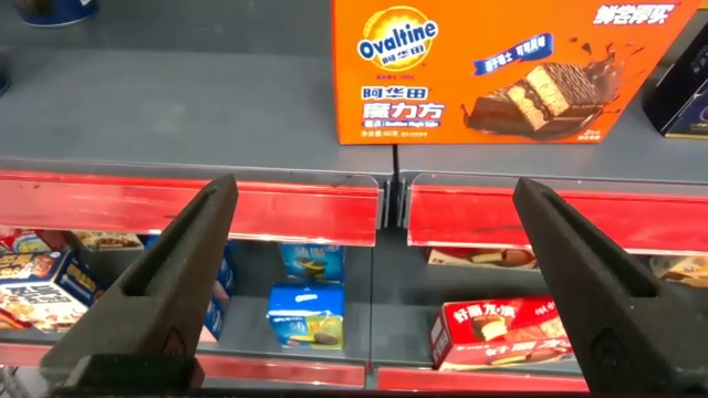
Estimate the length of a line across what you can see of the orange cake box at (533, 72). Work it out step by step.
Actual span ≈ 17.3 cm
Edges: (335, 72), (649, 72)
Apparent span = 649 - 335 = 314 px
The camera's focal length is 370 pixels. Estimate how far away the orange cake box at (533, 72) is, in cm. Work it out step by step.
Distance from the camera = focal length × actual span / apparent span = 370 × 17.3 / 314 = 20.4 cm
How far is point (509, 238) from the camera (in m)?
0.227
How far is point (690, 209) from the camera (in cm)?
22.0
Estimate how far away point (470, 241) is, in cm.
22.9
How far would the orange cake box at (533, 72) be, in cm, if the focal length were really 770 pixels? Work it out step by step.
Distance from the camera = focal length × actual span / apparent span = 770 × 17.3 / 314 = 42.4 cm
